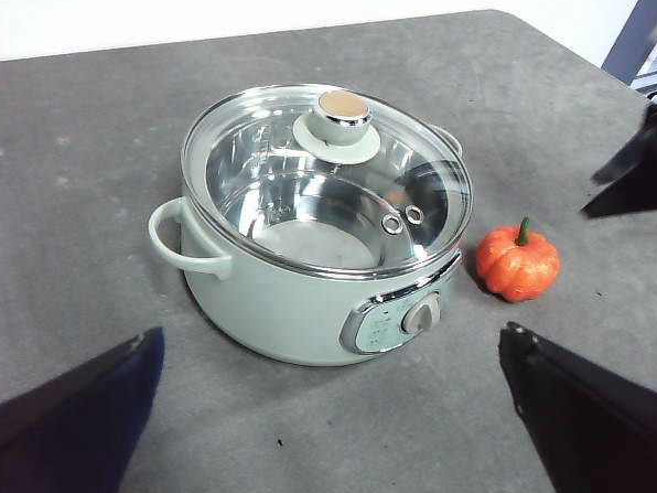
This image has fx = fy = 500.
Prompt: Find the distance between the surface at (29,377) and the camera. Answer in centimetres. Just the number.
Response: 39.7

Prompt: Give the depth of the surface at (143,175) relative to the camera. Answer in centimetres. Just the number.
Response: 57.5

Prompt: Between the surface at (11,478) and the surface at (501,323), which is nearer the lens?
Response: surface at (11,478)

